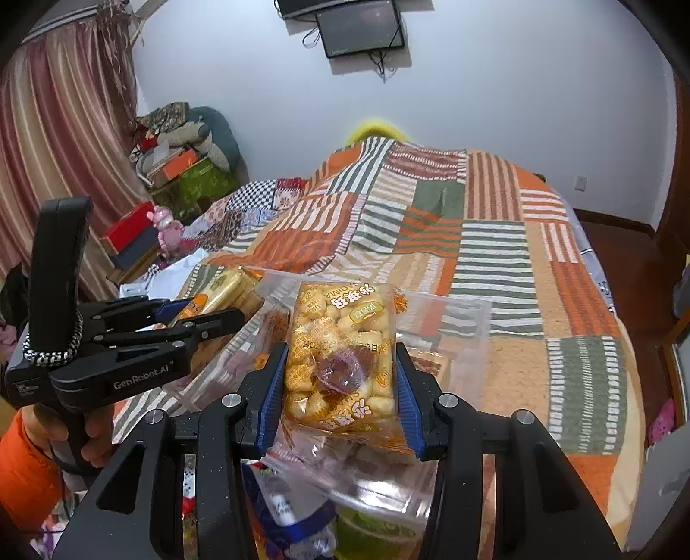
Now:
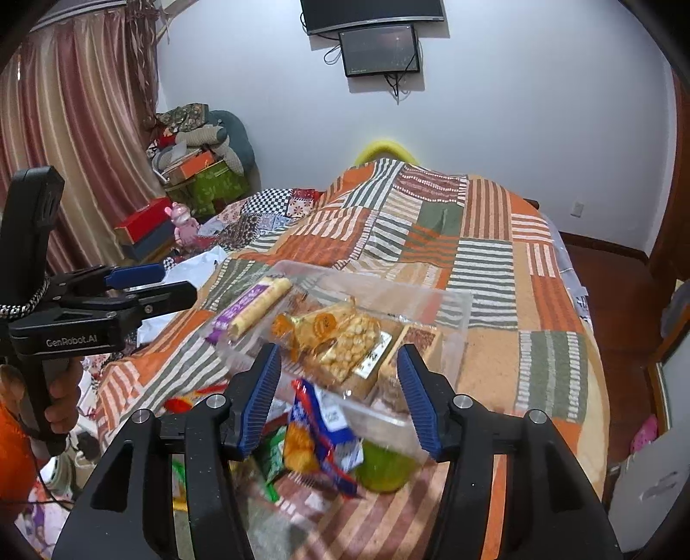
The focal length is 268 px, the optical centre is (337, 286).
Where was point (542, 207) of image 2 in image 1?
[548, 181]
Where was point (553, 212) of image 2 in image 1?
[556, 187]
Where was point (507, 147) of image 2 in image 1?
[504, 121]
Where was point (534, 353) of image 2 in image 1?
[566, 370]
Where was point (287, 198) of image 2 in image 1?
[272, 190]
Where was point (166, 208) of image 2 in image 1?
[148, 213]
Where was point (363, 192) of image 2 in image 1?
[349, 175]
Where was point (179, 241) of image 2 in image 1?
[164, 246]
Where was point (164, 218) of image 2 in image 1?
[147, 223]
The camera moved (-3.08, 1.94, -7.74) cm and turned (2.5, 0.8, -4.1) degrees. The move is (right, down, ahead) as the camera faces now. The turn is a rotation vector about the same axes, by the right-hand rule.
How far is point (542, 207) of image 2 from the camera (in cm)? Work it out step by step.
In image 1: (548, 181)
Lens distortion: too large to triangulate
Depth ≈ 123.2 cm
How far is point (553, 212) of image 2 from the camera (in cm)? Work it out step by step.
In image 1: (556, 187)
Lens distortion: too large to triangulate
Depth ≈ 121.8 cm
